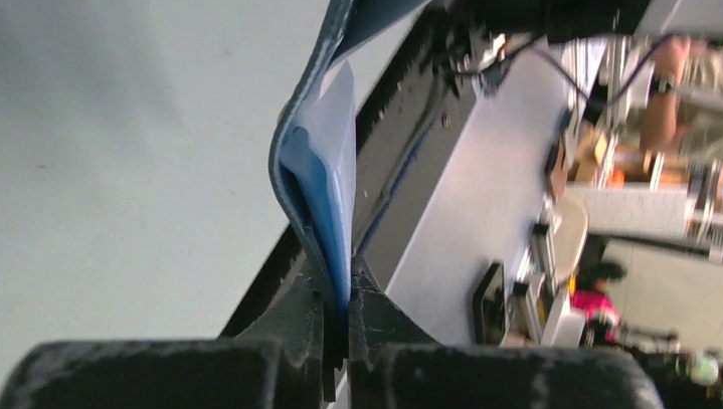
Of the two, point [672, 183] and point [379, 154], which is closest to the camera?
Answer:
point [379, 154]
Of the two, point [705, 297] and point [36, 254], which is closest to the camera?
Answer:
point [36, 254]
How far away does point [84, 220] sit from the point where this was shot in centimeters? Number only.
Answer:
17.3
Now find how far point [705, 297] is from point [84, 220]. Report lengths in centimeters. Number only.
Answer:
502.6
what's the real distance point [379, 154] to point [672, 183]
Report lengths in centimeters. Number only.
Answer:
422.2
